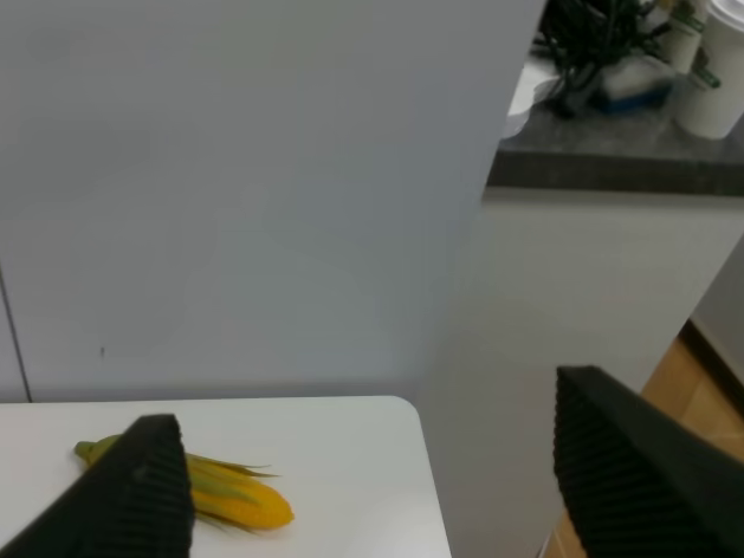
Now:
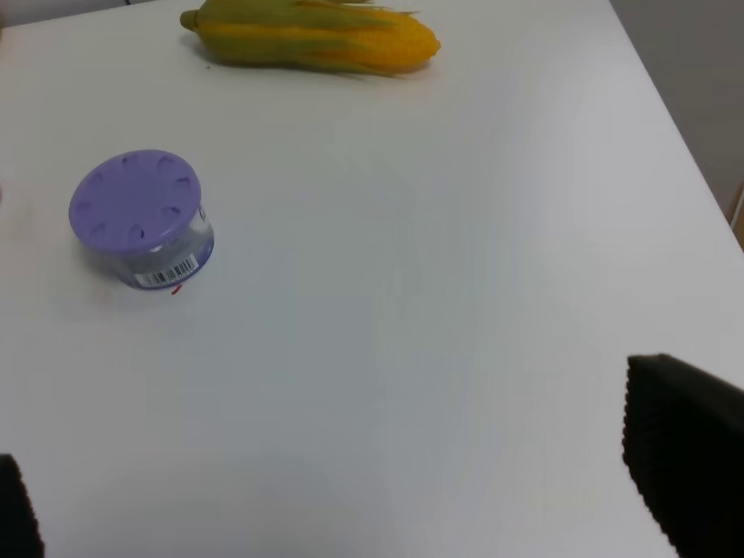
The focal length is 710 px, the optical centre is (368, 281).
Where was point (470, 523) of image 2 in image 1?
out of view
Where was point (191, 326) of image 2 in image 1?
out of view
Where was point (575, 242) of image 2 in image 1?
out of view
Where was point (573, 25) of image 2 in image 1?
[403, 500]
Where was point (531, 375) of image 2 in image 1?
out of view
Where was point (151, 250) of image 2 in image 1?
out of view
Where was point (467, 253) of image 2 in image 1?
out of view
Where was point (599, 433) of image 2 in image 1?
out of view
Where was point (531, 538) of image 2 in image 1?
out of view
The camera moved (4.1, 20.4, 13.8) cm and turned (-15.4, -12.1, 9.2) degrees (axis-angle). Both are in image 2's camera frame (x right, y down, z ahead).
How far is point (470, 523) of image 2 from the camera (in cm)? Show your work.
Same point in image 1: out of view, so can't triangulate
Estimated depth ≈ 34.5 cm
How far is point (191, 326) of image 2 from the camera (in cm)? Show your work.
Same point in image 1: out of view, so can't triangulate
Estimated depth ≈ 42.8 cm
